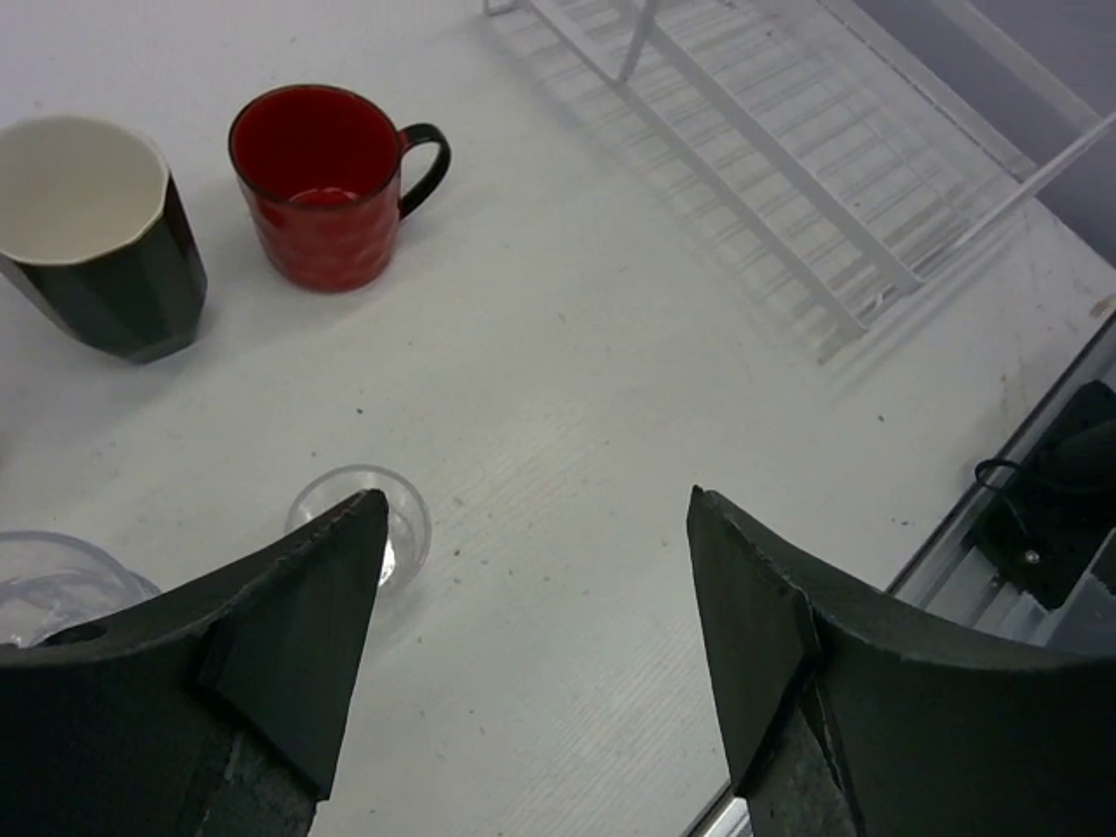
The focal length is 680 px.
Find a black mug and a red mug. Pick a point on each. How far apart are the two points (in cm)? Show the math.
Black mug: pixel (98, 248), depth ≈ 28.6 cm
Red mug: pixel (316, 152), depth ≈ 41.1 cm
Difference in the image plane ≈ 10.2 cm
Depth difference = 41.1 - 28.6 = 12.5 cm
Total distance = √(difference in the image plane² + depth difference²) = √(10.2² + 12.5²) = 16.1 cm
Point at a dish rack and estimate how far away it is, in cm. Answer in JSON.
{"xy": [839, 149], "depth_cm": 58.8}
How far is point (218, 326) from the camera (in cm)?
39.9
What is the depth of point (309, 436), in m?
0.385
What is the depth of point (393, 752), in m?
0.334
